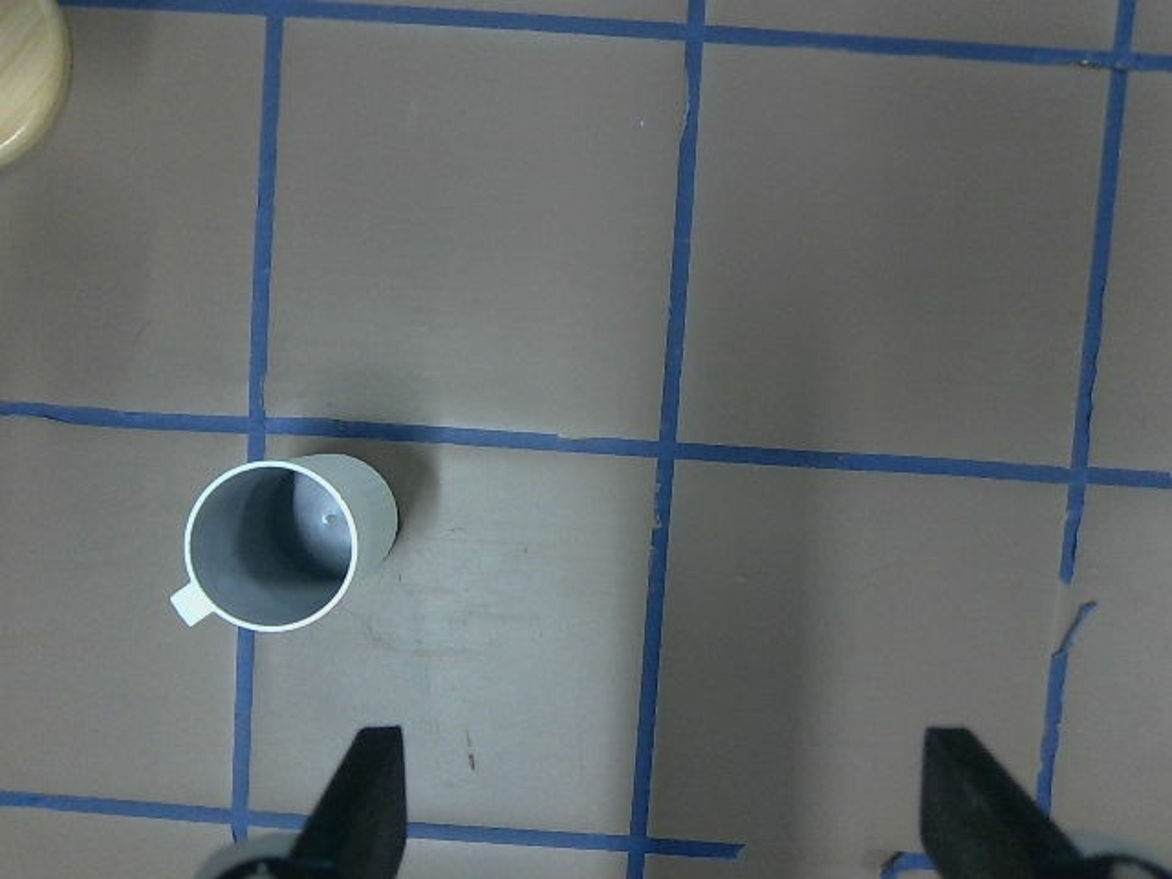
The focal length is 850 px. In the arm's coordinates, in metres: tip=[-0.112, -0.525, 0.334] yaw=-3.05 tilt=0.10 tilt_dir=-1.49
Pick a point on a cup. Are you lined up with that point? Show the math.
Cup: at (282, 535)
Spot straight below the gripper: (617, 533)
Error right in the picture ≈ -0.198 m
Error up in the picture ≈ 0.003 m
Picture right, in the arm's axes = (cos(yaw), sin(yaw)) = (cos(-3.05), sin(-3.05)) = (-0.996, -0.091)
Picture up, in the arm's axes = (-sin(yaw), cos(yaw)) = (0.091, -0.996)
Move = error right * picture right + error up * picture up = -0.198 * (-0.996, -0.091) + 0.003 * (0.091, -0.996) = (0.197, 0.015) m
Target = tip + move = (-0.112, -0.525) + (0.197, 0.015) = (0.085, -0.510) m
Length of the move = sqrt(0.197^2 + 0.015^2) = 0.198 m
Lined up (within 0.02 m)? 0.198 >= 0.02, so no
